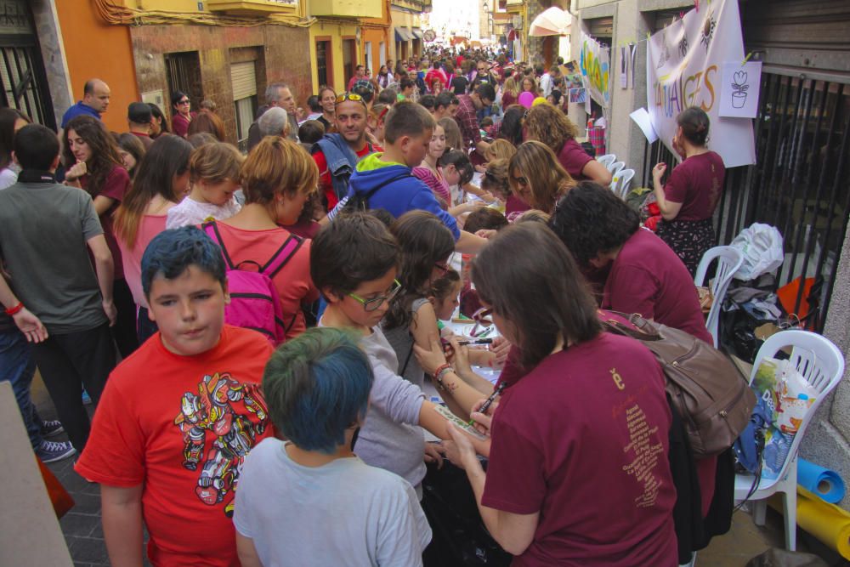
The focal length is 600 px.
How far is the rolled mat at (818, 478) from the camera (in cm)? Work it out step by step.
Opposite edges: (797, 470), (845, 494)
Actual size ≈ 25.7 cm
Apparent size = √((845 − 797)² + (494 − 470)²) = 54 px
Depth = focal length × actual size / apparent size = 600 × 25.7 / 54 = 285.6 cm
